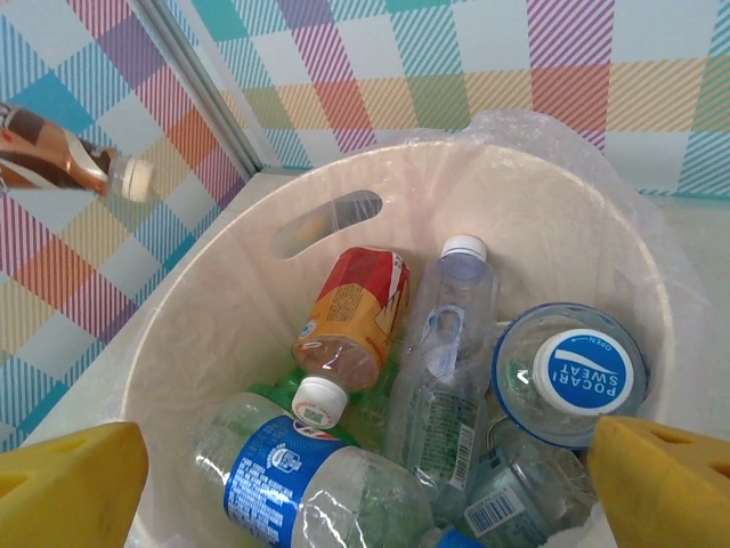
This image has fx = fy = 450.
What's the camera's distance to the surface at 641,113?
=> Estimated at 52.3 centimeters.
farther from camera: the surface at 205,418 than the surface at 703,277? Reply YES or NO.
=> NO
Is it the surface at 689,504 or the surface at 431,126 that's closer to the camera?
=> That would be the surface at 689,504.
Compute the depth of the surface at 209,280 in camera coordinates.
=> Around 29.0 centimeters.
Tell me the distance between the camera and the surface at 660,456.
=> 7.3 centimeters from the camera.
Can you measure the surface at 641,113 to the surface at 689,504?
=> Estimated: 58.1 centimeters.
